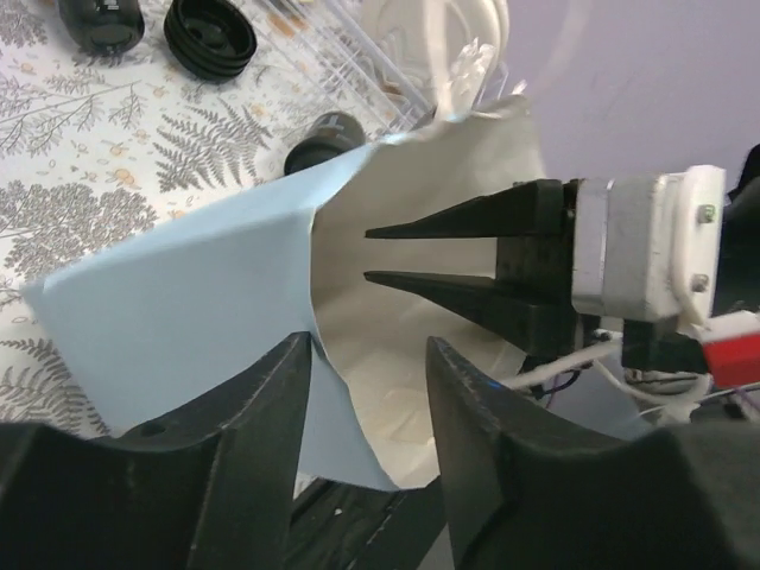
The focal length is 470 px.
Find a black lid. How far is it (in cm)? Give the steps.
Pixel: (209, 36)
Opposite edges: (168, 40), (255, 40)
Span in pixels = 255 - 168 = 87 px
Actual span: about 9.2 cm
Depth = focal length * actual span / span in pixels = 470 * 9.2 / 87 = 49.7 cm
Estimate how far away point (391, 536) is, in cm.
43.8
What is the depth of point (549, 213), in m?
0.184
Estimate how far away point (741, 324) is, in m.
0.125
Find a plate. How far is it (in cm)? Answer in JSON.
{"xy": [392, 23], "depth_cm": 61.2}
